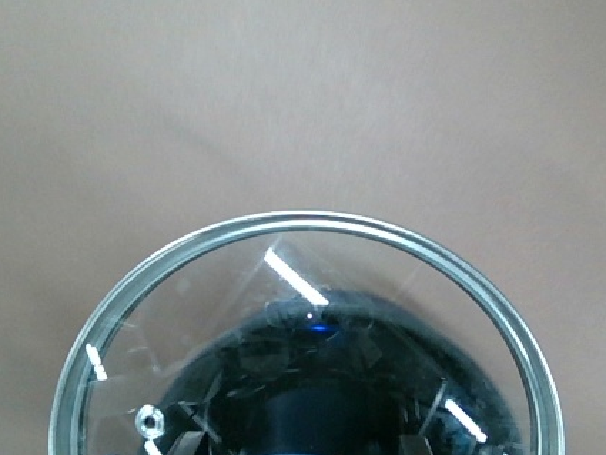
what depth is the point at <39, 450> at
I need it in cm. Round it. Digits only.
33
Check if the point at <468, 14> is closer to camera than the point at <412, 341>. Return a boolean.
False
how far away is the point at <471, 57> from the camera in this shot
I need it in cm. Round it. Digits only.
30
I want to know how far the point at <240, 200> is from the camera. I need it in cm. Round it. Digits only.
31
